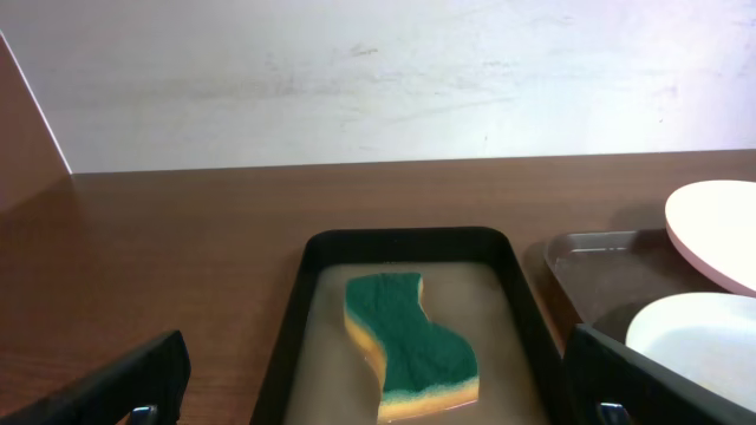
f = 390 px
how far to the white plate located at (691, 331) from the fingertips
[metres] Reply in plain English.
0.327 m from the fingertips.
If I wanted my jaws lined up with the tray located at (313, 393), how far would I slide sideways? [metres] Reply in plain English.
From here, 0.045 m to the left.
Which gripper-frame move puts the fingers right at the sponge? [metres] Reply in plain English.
I'd say 0.029 m to the right, 0.126 m down and 0.118 m forward.
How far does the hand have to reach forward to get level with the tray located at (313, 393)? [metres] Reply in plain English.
Around 0.114 m forward.
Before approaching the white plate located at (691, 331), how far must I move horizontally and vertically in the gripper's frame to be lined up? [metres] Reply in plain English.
Aligning the claw with the white plate located at (691, 331) in gripper coordinates takes 0.247 m to the right and 0.143 m down.
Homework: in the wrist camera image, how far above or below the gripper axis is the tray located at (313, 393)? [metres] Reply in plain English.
Target offset 0.159 m down.
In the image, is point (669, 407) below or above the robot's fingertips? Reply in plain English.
Point (669, 407) appears below the robot's fingertips in the image.
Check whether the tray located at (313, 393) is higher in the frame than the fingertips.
No.
